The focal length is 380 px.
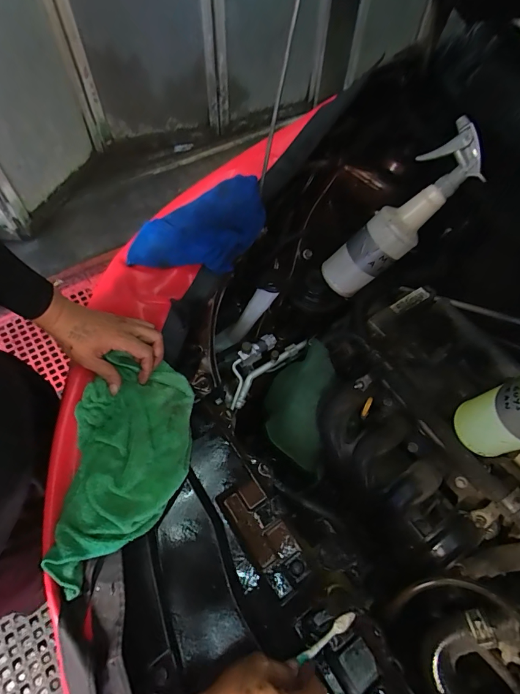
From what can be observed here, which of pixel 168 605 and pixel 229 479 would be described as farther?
pixel 229 479

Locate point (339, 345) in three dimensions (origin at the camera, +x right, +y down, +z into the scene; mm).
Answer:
(137, -3, 658)

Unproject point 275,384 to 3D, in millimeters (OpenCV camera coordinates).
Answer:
(31, 75, 757)

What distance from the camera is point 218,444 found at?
0.58 m

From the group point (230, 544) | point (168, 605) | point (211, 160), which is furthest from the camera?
point (211, 160)

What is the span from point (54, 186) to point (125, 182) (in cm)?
31.2

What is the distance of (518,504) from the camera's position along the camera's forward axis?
19.14 inches

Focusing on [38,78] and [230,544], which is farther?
[38,78]

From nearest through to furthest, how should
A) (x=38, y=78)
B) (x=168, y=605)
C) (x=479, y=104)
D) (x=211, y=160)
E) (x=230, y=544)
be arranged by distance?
(x=168, y=605), (x=230, y=544), (x=479, y=104), (x=38, y=78), (x=211, y=160)

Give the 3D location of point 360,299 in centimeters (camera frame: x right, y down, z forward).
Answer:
(18.0, -8.5, 68.2)

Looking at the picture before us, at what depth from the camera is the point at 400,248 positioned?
1.965 ft

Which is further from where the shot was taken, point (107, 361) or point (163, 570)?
point (107, 361)

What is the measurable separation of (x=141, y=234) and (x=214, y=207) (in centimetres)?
13.1

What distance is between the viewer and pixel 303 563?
0.51 meters

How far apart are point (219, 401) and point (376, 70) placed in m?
0.61

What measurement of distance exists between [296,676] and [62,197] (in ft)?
6.35

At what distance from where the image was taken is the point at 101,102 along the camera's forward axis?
6.004 ft

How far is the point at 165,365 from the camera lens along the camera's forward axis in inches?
22.39

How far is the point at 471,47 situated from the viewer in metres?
0.60

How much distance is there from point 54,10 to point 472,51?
1.64 meters

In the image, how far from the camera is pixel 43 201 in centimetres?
166.3

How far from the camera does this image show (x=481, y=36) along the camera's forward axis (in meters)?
0.58

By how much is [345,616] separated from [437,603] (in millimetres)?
179
